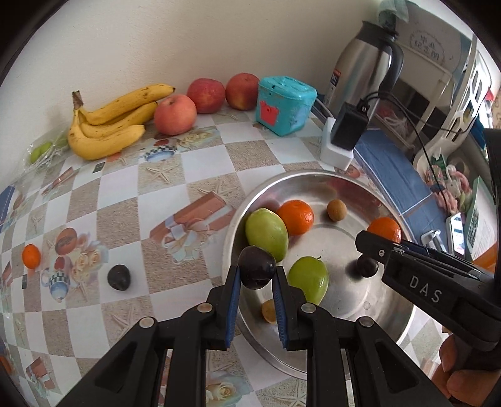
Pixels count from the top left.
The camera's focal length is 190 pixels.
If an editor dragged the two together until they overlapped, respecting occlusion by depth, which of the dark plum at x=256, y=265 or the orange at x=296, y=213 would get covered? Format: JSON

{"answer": "the orange"}

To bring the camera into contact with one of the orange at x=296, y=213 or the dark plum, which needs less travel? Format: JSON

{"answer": "the dark plum"}

